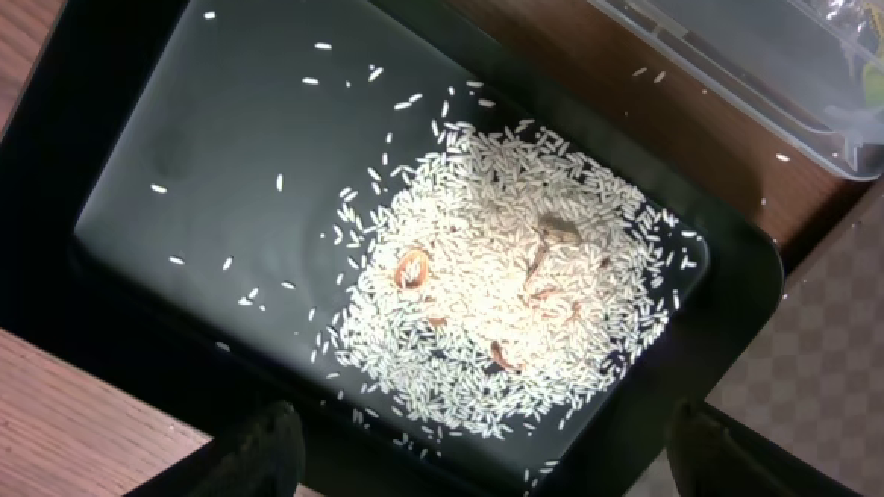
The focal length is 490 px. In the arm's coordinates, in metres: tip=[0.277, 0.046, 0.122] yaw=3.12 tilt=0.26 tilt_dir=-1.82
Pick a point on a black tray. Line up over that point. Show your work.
Black tray: pixel (191, 146)
Going straight down, the gripper lands at: (461, 271)
Offset right in the picture ≈ -0.114 m
Offset up in the picture ≈ 0.054 m
Picture right, in the arm's axes = (cos(yaw), sin(yaw)) = (cos(3.12), sin(3.12)) = (-1.000, 0.022)
Picture up, in the arm's axes = (-sin(yaw), cos(yaw)) = (-0.022, -1.000)
Move = offset right * picture right + offset up * picture up = -0.114 * (-1.000, 0.022) + 0.054 * (-0.022, -1.000) = (0.113, -0.057) m
Target = tip + move = (0.277, 0.046) + (0.113, -0.057) = (0.390, -0.011) m
Length of the move = sqrt(0.113^2 + (-0.057)^2) = 0.127 m
Lined up before the move (within 0.02 m)? 0.127 >= 0.02, so no
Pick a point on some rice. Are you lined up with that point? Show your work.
Rice: pixel (508, 282)
Going straight down, the gripper lands at: (461, 271)
Offset right in the picture ≈ 0.021 m
Offset up in the picture ≈ -0.005 m
Picture right, in the arm's axes = (cos(yaw), sin(yaw)) = (cos(3.12), sin(3.12)) = (-1.000, 0.022)
Picture up, in the arm's axes = (-sin(yaw), cos(yaw)) = (-0.022, -1.000)
Move = offset right * picture right + offset up * picture up = 0.021 * (-1.000, 0.022) + (-0.005) * (-0.022, -1.000) = (-0.021, 0.005) m
Target = tip + move = (0.277, 0.046) + (-0.021, 0.005) = (0.256, 0.051) m
Length of the move = sqrt((-0.021)^2 + 0.005^2) = 0.022 m
Lined up (within 0.02 m)? 0.022 >= 0.02, so no
